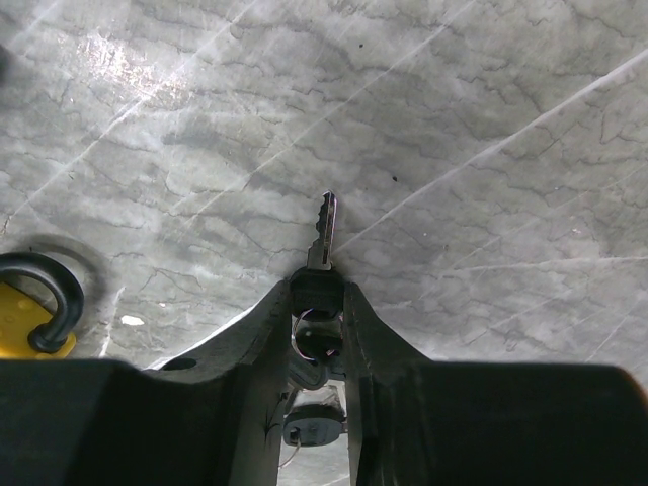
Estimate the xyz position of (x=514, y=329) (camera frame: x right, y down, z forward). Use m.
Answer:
(0.079, 0.038, 0.171)

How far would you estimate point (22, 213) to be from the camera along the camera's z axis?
12.8 cm

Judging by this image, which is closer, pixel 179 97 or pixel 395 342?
pixel 395 342

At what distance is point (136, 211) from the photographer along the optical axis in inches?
5.13

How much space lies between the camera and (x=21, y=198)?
12.5cm

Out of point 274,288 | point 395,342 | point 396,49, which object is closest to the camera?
point 395,342

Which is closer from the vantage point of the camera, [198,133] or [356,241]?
[198,133]

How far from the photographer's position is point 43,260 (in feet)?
0.413

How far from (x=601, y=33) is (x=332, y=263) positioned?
107mm

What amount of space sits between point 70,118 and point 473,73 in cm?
11.7

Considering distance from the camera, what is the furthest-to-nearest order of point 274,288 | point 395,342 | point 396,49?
point 274,288, point 396,49, point 395,342

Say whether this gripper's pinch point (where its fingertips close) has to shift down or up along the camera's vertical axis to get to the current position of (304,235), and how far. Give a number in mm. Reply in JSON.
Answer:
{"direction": "up", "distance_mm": 20}

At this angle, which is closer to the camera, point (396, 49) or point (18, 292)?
point (396, 49)

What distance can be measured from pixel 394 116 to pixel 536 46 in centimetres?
4.4

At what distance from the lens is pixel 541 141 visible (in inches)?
4.97

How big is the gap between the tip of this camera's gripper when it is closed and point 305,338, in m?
0.024

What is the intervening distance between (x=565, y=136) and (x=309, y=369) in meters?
0.124

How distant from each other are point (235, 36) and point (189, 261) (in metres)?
0.076

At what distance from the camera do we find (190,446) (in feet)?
0.183

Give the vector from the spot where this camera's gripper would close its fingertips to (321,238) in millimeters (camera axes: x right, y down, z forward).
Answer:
(2, -19, -11)

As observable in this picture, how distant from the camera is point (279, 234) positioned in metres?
0.138

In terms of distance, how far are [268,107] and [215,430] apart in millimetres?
88

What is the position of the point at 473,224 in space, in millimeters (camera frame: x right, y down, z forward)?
(50, -6, 141)

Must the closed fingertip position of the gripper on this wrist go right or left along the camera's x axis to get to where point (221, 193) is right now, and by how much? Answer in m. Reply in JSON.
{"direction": "left", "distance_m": 0.030}

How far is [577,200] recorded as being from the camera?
13.9 cm

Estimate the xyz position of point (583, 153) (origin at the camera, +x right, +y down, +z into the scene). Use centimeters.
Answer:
(8.3, -2.9, 12.9)

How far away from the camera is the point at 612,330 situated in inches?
6.90
